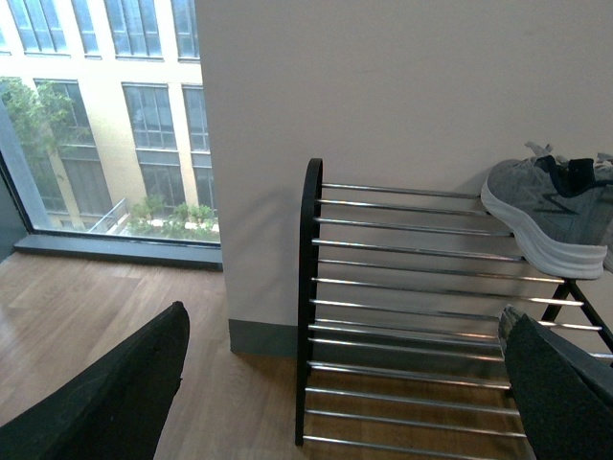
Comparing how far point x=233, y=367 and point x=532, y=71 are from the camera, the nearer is point x=532, y=71.
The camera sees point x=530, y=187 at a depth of 45.7 cm.
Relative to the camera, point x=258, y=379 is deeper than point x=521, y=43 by 36.4 cm.
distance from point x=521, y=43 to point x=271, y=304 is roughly 63.4 cm
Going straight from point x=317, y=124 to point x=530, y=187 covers 30.4 cm.
